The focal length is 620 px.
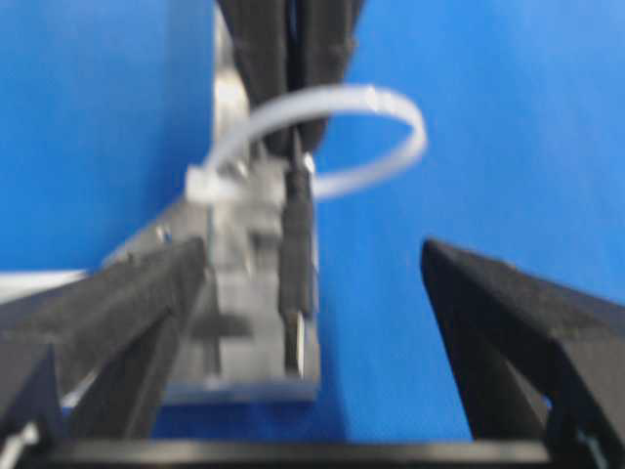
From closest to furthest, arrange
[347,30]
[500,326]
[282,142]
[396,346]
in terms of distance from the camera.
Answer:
[500,326], [347,30], [282,142], [396,346]

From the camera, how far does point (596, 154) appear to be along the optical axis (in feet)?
0.69

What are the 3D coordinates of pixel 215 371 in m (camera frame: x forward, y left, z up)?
(0.153, 0.021, -0.035)

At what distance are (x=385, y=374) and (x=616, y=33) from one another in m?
0.16

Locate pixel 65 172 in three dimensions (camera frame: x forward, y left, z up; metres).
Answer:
(0.199, 0.076, 0.019)

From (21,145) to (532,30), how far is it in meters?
0.18

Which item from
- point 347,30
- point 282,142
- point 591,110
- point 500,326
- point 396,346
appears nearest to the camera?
point 500,326

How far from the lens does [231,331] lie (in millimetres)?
157

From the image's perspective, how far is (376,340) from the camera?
18.3 cm

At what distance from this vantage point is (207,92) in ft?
0.70

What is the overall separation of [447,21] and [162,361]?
0.17 metres

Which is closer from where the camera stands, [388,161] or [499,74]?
[388,161]

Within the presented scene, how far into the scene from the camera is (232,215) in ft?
0.54

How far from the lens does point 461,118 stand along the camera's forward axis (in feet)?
0.70

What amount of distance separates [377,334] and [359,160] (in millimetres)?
58

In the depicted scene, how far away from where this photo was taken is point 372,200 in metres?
0.20

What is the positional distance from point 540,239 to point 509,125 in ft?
0.14

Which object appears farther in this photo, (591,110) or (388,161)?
(591,110)

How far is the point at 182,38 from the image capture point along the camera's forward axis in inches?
8.70

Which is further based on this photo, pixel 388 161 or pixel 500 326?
pixel 388 161

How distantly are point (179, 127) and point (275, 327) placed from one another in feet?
0.28

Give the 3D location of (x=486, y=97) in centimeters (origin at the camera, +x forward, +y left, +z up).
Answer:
(21.7, -6.5, 4.7)

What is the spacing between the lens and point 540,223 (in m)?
0.20
